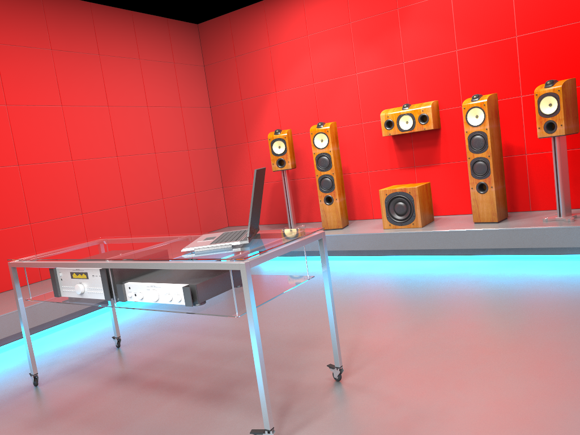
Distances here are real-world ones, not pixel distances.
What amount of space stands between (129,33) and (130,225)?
200 cm

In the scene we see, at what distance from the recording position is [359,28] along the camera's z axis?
498 centimetres

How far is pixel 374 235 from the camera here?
4.41 meters

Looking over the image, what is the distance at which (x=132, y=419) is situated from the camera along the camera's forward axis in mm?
2132

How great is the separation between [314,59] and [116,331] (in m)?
3.53

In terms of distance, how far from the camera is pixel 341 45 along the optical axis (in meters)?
5.12

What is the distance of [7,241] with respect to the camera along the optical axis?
4107 millimetres

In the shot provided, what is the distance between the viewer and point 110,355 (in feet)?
9.72

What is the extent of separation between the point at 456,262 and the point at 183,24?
4126 millimetres

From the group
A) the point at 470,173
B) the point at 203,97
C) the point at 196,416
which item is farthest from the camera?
the point at 203,97

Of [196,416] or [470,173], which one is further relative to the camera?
[470,173]

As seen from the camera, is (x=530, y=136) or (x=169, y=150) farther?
(x=169, y=150)

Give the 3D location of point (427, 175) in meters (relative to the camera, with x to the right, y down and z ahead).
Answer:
(1.33, -0.40, 4.86)

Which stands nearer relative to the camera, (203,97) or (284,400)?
(284,400)

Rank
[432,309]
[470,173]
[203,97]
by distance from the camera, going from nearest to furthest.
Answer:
[432,309] → [470,173] → [203,97]

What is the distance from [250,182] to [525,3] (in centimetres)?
337

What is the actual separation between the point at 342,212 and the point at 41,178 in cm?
275

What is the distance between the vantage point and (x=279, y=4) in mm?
5425

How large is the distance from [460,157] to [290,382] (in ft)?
10.3

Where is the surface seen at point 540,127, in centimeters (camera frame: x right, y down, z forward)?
(189, -68, 380)

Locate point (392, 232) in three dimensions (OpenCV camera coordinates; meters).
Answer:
(0.88, 0.13, 4.31)

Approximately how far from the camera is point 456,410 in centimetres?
185

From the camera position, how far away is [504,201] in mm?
4178
